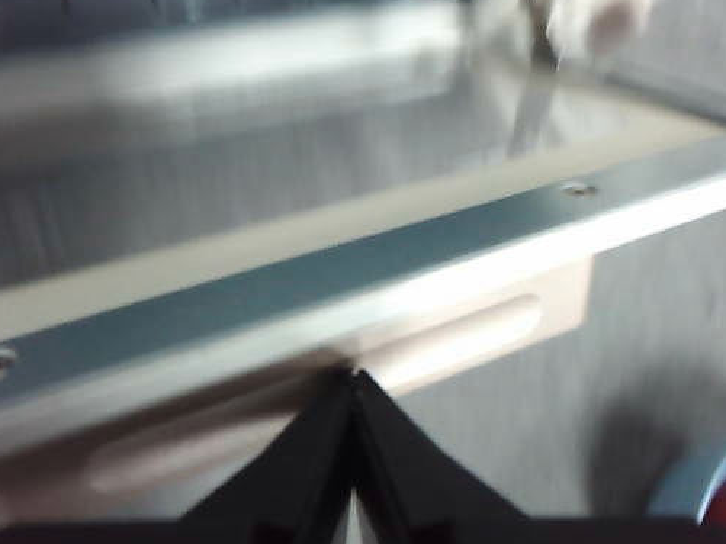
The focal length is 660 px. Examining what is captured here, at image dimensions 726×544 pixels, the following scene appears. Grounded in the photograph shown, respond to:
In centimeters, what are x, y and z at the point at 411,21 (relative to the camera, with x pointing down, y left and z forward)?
(-10.8, -2.1, 28.2)

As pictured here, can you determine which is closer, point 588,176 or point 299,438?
point 299,438

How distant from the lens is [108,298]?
0.430 ft

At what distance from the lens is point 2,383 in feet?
0.34

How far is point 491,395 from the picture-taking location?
296 mm

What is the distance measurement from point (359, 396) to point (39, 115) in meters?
0.19

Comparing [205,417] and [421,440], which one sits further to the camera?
[205,417]

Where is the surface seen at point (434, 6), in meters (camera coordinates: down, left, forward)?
(-0.113, -0.031, 0.280)

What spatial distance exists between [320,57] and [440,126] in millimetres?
60

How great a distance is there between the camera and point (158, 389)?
0.11 m

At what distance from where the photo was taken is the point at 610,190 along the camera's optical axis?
0.14 metres

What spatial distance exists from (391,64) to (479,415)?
0.522 ft

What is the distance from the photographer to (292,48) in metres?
0.27

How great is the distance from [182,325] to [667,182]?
0.10m

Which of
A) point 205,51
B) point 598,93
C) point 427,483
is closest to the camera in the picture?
point 427,483

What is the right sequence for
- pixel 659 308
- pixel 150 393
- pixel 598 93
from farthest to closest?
pixel 659 308, pixel 598 93, pixel 150 393

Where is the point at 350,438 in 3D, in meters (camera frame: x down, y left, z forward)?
(0.028, 0.002, 0.112)

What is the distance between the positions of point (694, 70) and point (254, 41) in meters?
0.25

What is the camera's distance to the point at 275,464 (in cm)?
9.3

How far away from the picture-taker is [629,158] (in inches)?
6.15

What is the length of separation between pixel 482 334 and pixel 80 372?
8.5 cm

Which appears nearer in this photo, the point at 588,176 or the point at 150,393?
the point at 150,393

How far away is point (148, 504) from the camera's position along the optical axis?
16.3 centimetres
